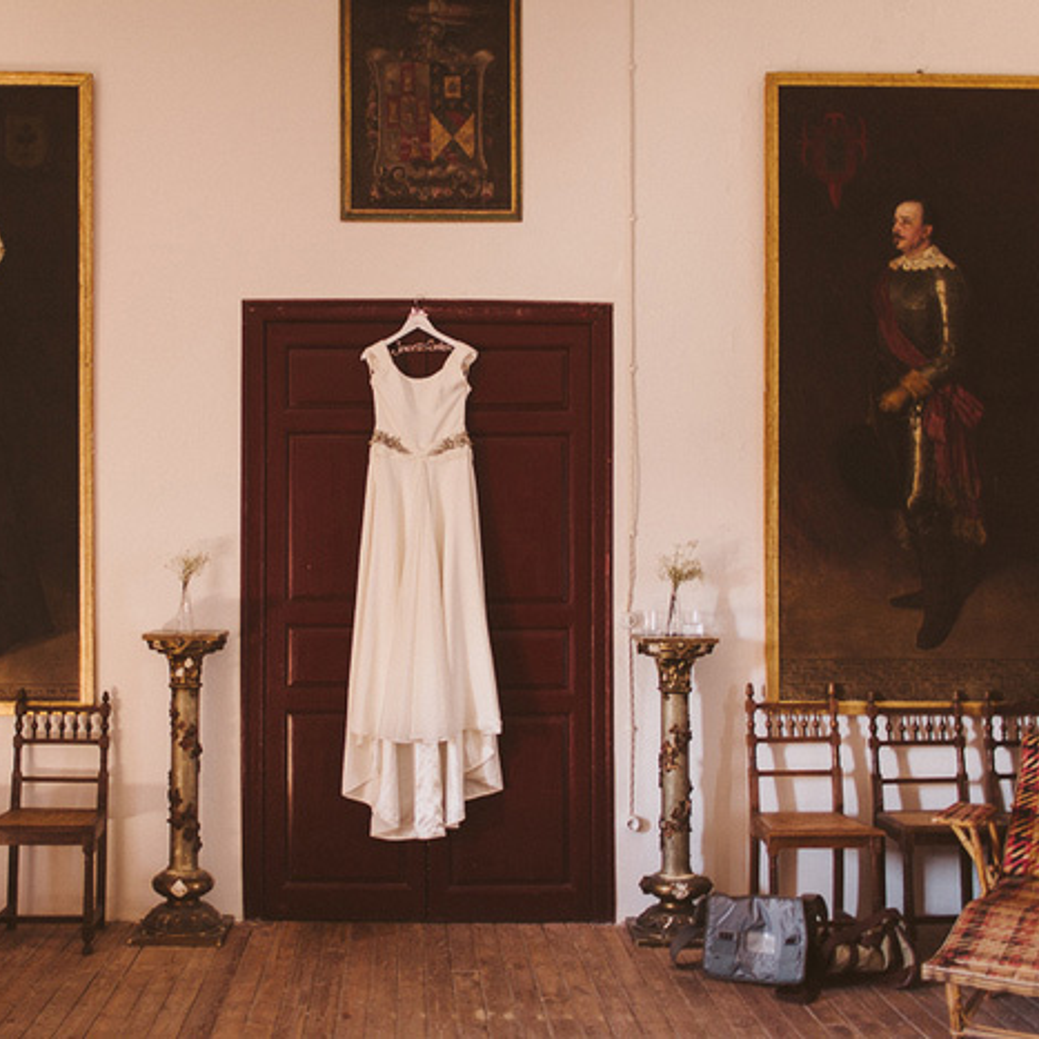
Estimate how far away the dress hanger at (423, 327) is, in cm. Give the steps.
Edges: (414, 303), (467, 349)
Actual span ≈ 28.7 cm
Span in pixels = √((467 - 414)² + (349 - 303)²) = 70 px
Focal length ≈ 1260 px
Distance = focal length × actual span / span in pixels = 1260 × 28.7 / 70 = 516.6 cm
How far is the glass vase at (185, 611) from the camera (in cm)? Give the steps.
Edges: (183, 586), (190, 631)
Actual span ≈ 18.2 cm
Span in pixels = √((190 - 183)² + (631 - 586)²) = 46 px
Distance = focal length × actual span / span in pixels = 1260 × 18.2 / 46 = 498.5 cm
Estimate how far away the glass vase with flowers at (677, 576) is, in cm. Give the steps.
Edges: (668, 553), (673, 631)
Actual span ≈ 31.7 cm
Span in pixels = √((673 - 668)² + (631 - 553)²) = 78 px
Distance = focal length × actual span / span in pixels = 1260 × 31.7 / 78 = 512.1 cm
